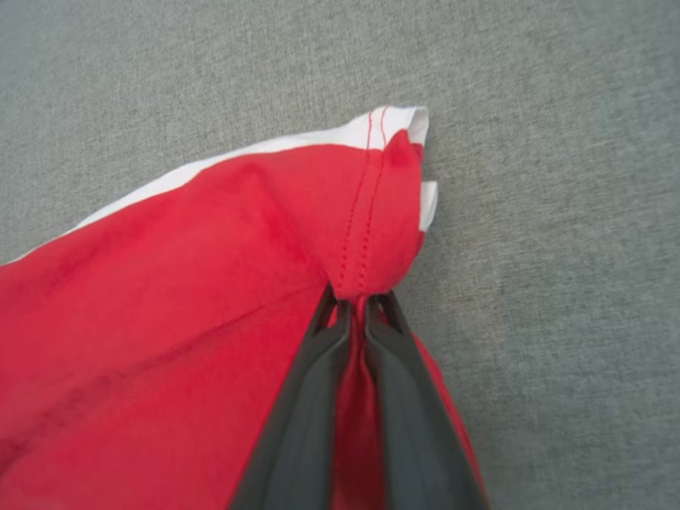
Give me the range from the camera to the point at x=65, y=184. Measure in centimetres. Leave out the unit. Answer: 18
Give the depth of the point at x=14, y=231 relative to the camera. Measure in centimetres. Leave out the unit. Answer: 19
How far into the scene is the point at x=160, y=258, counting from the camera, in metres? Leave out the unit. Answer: 0.14
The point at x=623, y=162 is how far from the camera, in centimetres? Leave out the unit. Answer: 11
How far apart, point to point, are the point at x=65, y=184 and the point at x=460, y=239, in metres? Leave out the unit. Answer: 0.19
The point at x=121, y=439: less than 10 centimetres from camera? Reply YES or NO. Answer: NO
